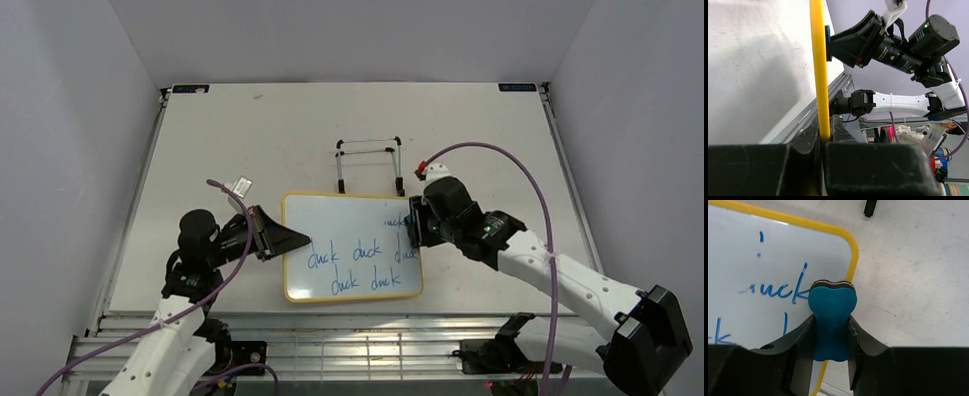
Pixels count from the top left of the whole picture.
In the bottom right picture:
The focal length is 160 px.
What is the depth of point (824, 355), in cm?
13.8
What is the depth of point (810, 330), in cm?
11.4
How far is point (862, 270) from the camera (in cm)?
24.2
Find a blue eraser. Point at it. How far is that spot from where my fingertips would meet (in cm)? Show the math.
Where the fingertips would meet: pixel (832, 318), depth ≈ 14.9 cm
Blue eraser: pixel (831, 318), depth ≈ 12.8 cm
Forward = object depth - fingertip depth = 12.8 - 14.9 = -2.1 cm
Right of the fingertips ≈ 0.1 cm
Down from the fingertips ≈ -0.2 cm
Distance = √(forward² + right² + down²) = √((-2.1)² + 0.1² + (-0.2)²) = 2.1 cm
